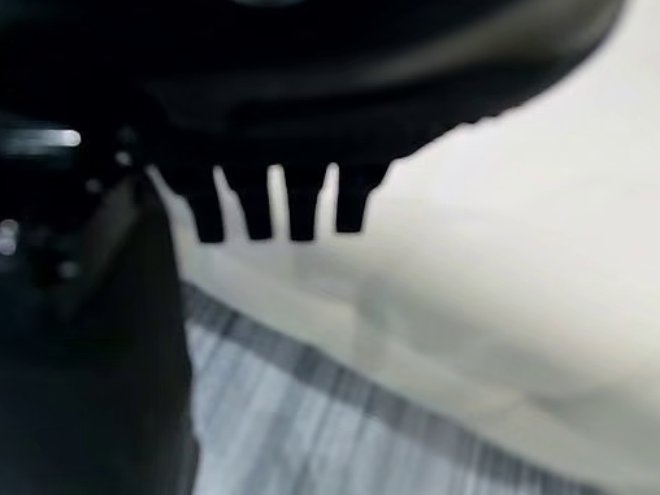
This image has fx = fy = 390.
For pixel <522, 265> and pixel <417, 134>, which is farther from the camera?
Pixel <522, 265>
For pixel <86, 429> and pixel <403, 341>, which is farther from the camera?
Pixel <403, 341>
For pixel <654, 25> and pixel <330, 160>, which is farther from the camera?
Pixel <654, 25>
